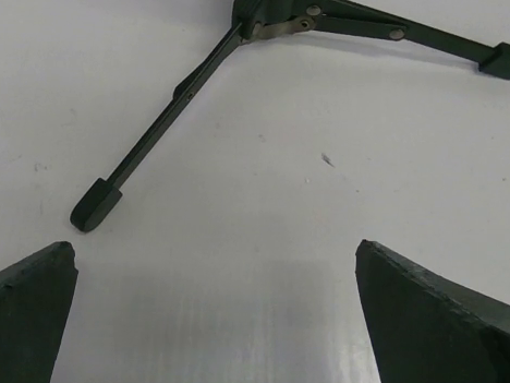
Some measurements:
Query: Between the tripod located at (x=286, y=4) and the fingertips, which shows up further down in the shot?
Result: the fingertips
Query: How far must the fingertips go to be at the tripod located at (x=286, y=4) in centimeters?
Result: 11
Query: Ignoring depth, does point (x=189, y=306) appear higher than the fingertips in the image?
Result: no
